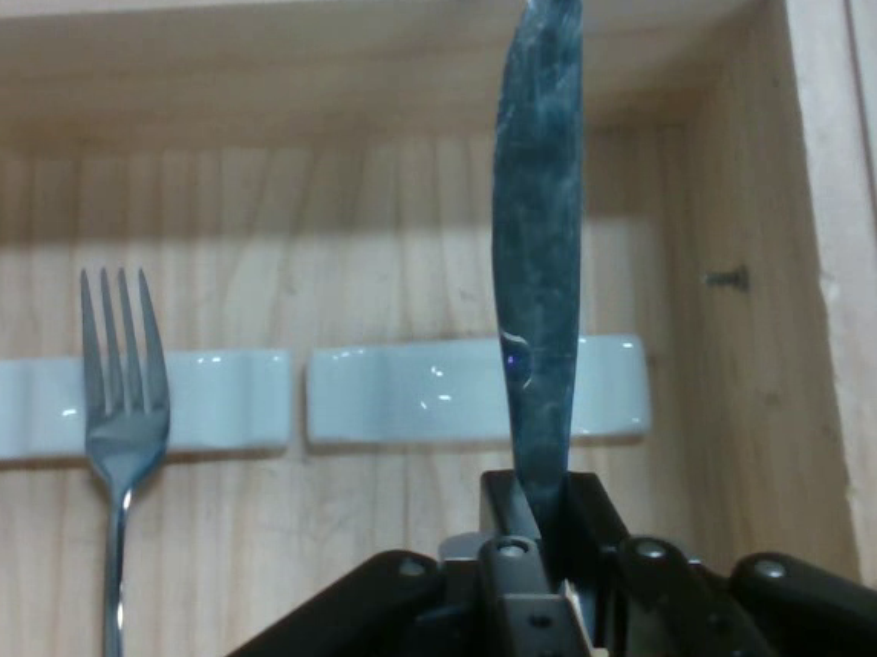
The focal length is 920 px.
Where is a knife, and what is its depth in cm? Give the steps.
Location: (537, 199)
Edges: (493, 268), (579, 268)
Apparent size = 579 - 493 = 86 px
Physical size ≈ 1.6 cm
Depth = focal length × physical size / apparent size = 920 × 1.6 / 86 = 17.1 cm
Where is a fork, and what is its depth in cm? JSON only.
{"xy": [127, 421], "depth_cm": 30.7}
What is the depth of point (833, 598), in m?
0.124
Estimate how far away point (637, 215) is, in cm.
32.6
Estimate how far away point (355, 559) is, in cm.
30.7
